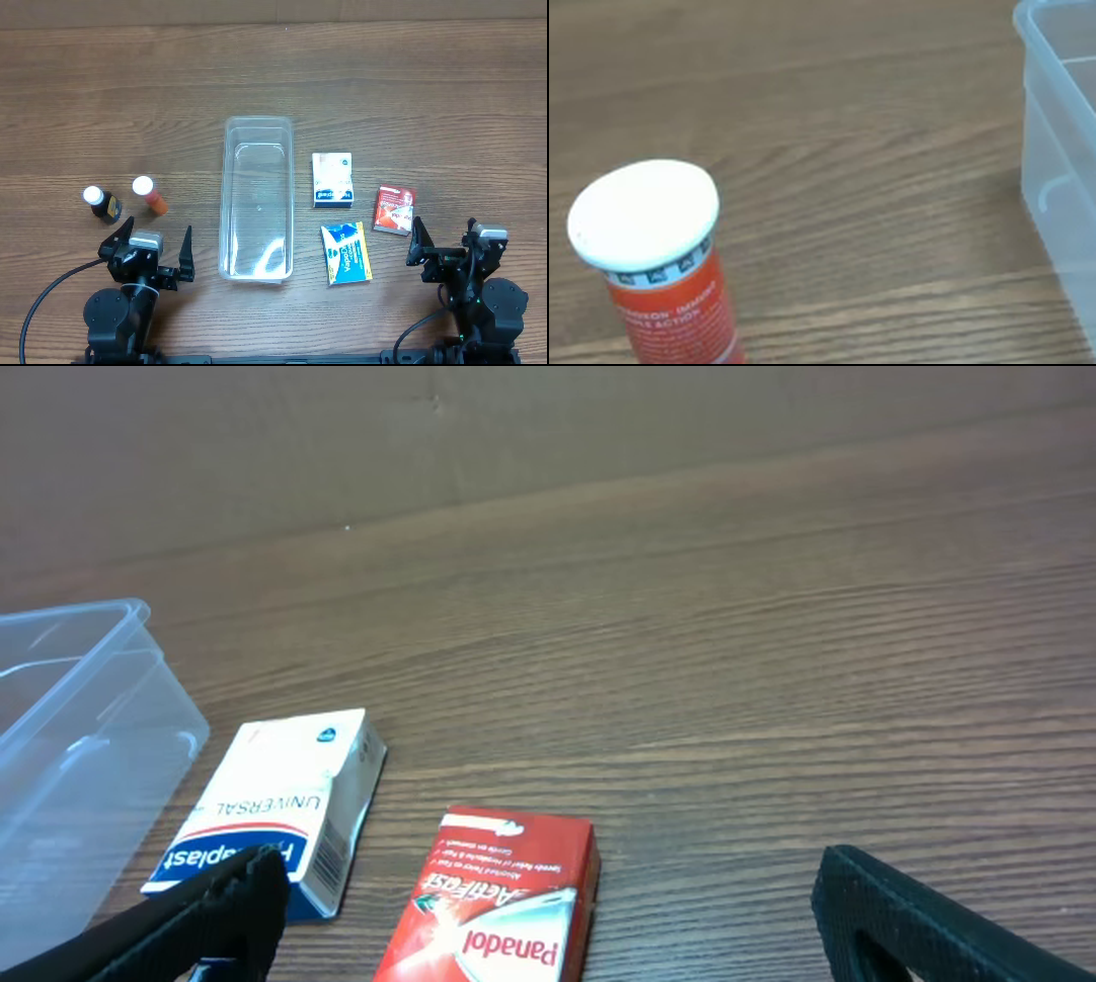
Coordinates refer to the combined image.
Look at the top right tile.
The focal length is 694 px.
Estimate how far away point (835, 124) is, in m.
0.413
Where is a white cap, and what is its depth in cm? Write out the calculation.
Pixel: (646, 215)
Edge pixels: (570, 240), (715, 191)
Apparent size = √((715 − 570)² + (240 − 191)²) = 153 px
True size ≈ 3.3 cm
Depth = focal length × true size / apparent size = 694 × 3.3 / 153 = 15.0 cm
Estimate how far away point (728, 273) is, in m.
0.323
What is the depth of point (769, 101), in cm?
43.8
